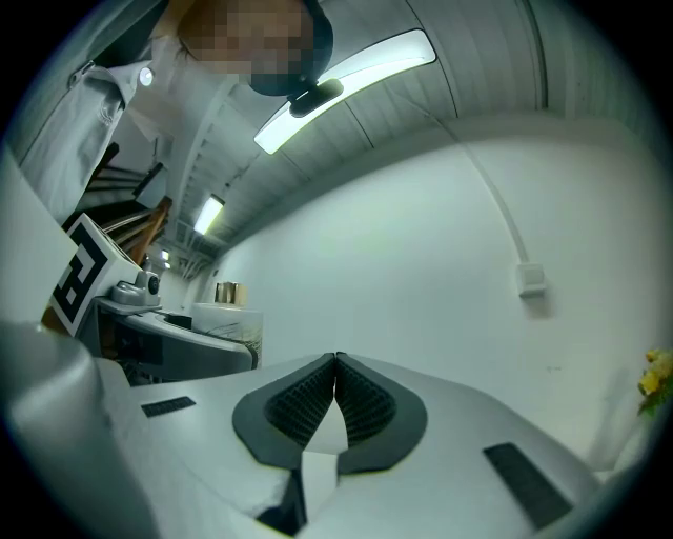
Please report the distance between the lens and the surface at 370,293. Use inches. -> approximately 23.6 inches
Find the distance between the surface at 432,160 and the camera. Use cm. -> approximately 67.1 centimetres
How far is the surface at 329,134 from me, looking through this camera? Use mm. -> approximately 1026 millimetres
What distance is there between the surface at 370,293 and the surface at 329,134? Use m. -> approximately 1.245 metres
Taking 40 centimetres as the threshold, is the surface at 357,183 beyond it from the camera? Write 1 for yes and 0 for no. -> 1
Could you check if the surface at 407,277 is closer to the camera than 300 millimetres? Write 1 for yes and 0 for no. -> 0
